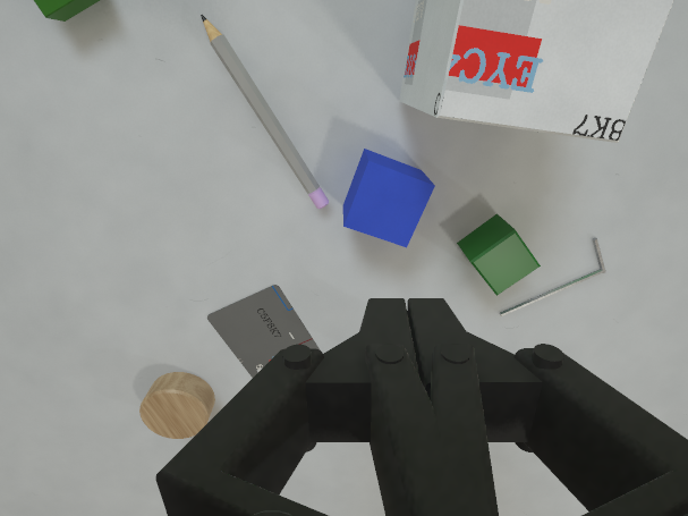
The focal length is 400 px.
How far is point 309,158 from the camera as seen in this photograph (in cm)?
22.4

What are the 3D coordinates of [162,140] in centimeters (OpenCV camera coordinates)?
(-9.8, -6.4, 21.9)

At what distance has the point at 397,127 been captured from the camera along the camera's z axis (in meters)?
0.218

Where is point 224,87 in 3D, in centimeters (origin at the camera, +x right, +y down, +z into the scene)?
(-6.1, -8.8, 20.9)

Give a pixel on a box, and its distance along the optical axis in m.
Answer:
(537,37), 0.121 m

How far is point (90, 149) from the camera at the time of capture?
0.725 feet

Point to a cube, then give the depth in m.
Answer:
(498, 254), 0.218 m

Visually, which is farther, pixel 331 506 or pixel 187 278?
pixel 331 506

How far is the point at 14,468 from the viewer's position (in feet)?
1.057

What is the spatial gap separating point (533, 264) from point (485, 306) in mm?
55

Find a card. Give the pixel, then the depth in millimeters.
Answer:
(260, 328), 270 millimeters

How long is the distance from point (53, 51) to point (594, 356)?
379 mm

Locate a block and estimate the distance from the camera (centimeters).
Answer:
(385, 199), 19.8 centimeters

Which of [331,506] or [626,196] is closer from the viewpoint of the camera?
[626,196]

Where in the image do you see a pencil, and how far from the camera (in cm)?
[264, 113], 20.7 cm

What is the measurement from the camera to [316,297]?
10.30 inches

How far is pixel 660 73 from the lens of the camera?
0.680 ft

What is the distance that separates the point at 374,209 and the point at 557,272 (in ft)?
0.462

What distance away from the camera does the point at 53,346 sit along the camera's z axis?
27.4 cm

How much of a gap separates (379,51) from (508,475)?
13.61 inches

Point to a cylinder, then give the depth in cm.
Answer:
(177, 405), 27.1 cm

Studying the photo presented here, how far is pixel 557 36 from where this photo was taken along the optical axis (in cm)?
12.1
